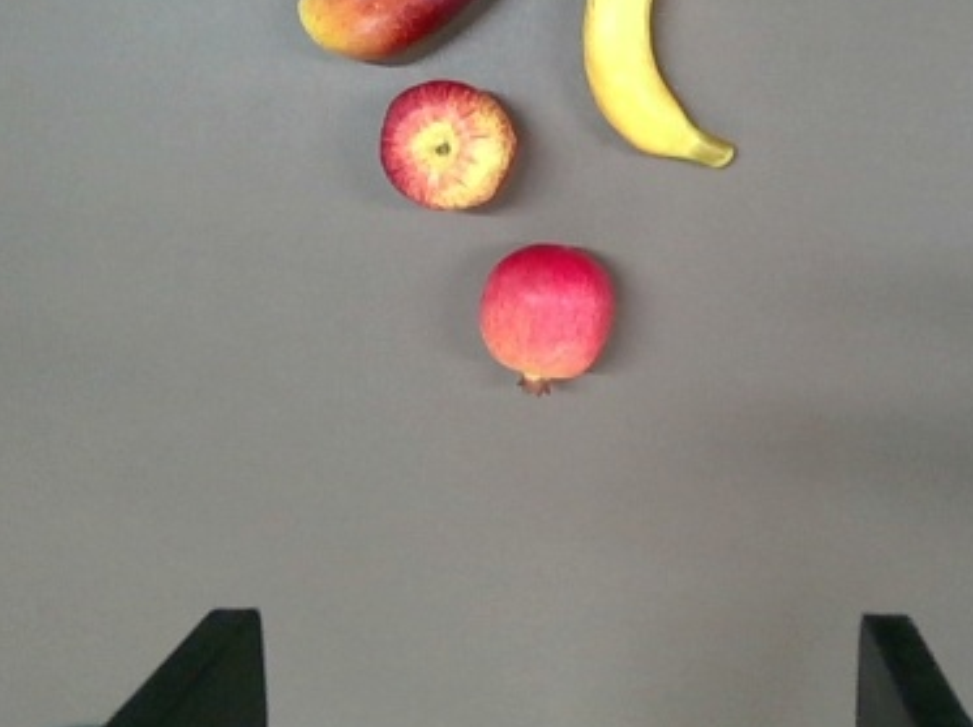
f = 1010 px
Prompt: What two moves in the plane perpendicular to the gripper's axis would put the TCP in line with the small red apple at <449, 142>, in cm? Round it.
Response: 9 centimetres to the left; 11 centimetres up

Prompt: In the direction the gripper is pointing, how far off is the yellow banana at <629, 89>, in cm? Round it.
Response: approx. 42 centimetres

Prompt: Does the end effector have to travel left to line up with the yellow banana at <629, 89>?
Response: nope

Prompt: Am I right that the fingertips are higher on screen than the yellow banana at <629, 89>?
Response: nope

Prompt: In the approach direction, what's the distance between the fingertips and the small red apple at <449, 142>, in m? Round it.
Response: approx. 0.40 metres

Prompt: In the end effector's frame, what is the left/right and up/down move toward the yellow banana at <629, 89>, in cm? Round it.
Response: 1 centimetre to the right; 14 centimetres up

